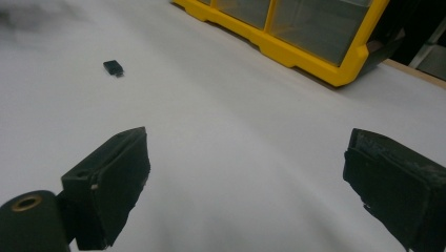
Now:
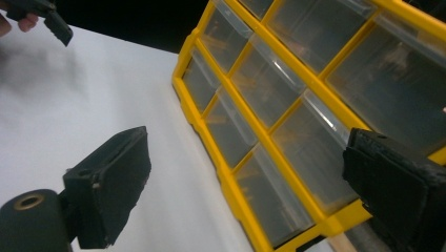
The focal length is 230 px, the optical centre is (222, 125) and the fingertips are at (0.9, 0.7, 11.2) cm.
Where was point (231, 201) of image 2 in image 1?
[277, 53]
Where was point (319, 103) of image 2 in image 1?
out of view
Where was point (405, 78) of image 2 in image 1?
out of view
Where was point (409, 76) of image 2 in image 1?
out of view
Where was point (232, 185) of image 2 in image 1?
[271, 38]
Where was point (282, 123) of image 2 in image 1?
out of view
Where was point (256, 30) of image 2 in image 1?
out of view
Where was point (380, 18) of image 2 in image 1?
out of view
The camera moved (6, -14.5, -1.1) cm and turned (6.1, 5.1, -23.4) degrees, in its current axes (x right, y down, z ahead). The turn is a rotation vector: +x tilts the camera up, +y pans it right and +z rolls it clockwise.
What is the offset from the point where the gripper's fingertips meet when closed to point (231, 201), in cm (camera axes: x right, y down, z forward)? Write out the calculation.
In image 1: (277, 53)
Lens distortion: small
Without the rotation = (277, 53) rotated by (-6.1, -5.1, 23.4) degrees = (273, 102)
Shift in y = 102 − 201 = -99 px
Pixels from centre = 102 − 125 = -23 px
Depth = (focal length × move down − pixels from centre × move ahead) ÷ shift = (230 × (-14.5) − (-23) × (-1.1)) ÷ (-99) = (-3335 − 25.3) ÷ (-99) = -3360.3 ÷ (-99) = 33.9 cm
Right of the camera = (x − centre x) × depth ÷ focal length = (231 − 222) × 33.9 ÷ 230 = 1.3 cm
Down from the camera = (y − centre y) × depth ÷ focal length = (201 − 125) × 33.9 ÷ 230 = 11.2 cm
From the fingertips = (right, down, depth) − fingertips = (1.3, 11.2, 33.9) − (0.9, 0.7, 11.2) = (0.4, 10.5, 22.7) cm
Would closing now pinch that exact spot? no
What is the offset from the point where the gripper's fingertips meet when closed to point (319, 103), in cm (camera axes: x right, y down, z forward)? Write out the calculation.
In image 1: out of view, so can't triangulate
Depth ≈ 24.9 cm
Right of the camera = (x − centre x) × depth ÷ focal length = (319 − 222) × 24.9 ÷ 230 = 10.5 cm
Down from the camera = (y − centre y) × depth ÷ focal length = (103 − 125) × 24.9 ÷ 230 = -2.4 cm
From the fingertips = (right, down, depth) − fingertips = (10.5, -2.4, 24.9) − (0.9, 0.7, 11.2) = (9.6, -3.1, 13.7) cm
Would closing now pinch that exact spot? no
